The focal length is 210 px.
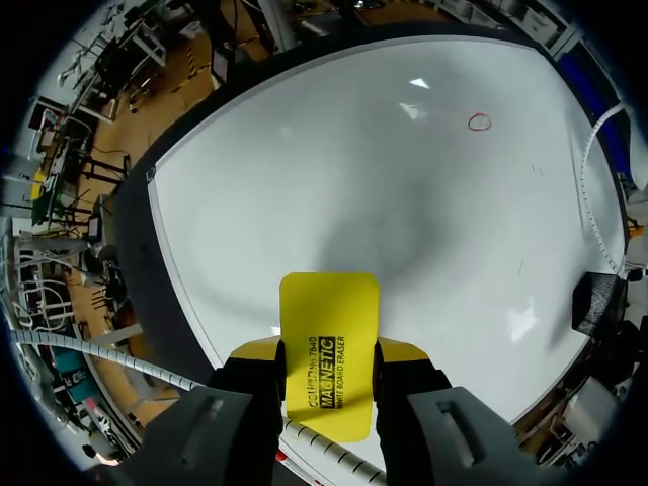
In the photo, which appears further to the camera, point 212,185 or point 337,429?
point 212,185

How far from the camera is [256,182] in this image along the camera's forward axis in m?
0.184

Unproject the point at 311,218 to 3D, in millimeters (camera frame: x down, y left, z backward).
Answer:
(-25, 15, -178)

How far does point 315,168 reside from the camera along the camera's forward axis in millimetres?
178

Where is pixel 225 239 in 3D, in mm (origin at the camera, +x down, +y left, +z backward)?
(-8, 99, -187)

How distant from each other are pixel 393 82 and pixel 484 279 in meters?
0.222

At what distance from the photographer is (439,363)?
165 millimetres

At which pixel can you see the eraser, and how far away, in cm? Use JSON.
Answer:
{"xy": [329, 313], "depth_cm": 9.1}

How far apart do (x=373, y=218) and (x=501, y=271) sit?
0.468ft

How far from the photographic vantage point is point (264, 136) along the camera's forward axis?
0.184 metres

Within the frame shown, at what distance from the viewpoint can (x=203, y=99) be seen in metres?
0.199

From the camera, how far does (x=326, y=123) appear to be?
0.583 feet

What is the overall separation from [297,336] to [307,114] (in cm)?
19.2

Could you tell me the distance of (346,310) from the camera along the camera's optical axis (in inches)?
3.57

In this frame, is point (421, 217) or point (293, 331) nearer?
point (293, 331)

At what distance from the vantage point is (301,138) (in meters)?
0.180

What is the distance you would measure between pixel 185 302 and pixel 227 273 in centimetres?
7.1

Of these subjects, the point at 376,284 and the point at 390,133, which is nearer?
the point at 376,284
